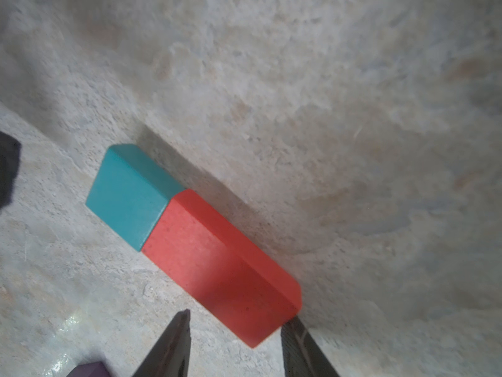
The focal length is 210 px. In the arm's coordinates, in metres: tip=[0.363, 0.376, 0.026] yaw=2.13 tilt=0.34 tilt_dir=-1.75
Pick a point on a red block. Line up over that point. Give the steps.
Red block: at (222, 267)
Spot straight below the gripper: (236, 318)
Offset right in the picture ≈ -0.004 m
Offset up in the picture ≈ 0.028 m
Picture right, in the arm's axes = (cos(yaw), sin(yaw)) = (cos(2.13), sin(2.13)) = (-0.531, 0.848)
Picture up, in the arm's axes = (-sin(yaw), cos(yaw)) = (-0.848, -0.531)
Move = offset right × picture right + offset up × picture up = -0.004 × (-0.531, 0.848) + 0.028 × (-0.848, -0.531) = (-0.022, -0.018) m
New position = tip + move = (0.363, 0.376) + (-0.022, -0.018) = (0.341, 0.358) m
Length of the move = √((-0.022)² + (-0.018)²) = 0.028 m
Lined up before the move (within 0.02 m)? 0.028 ≥ 0.02, so no
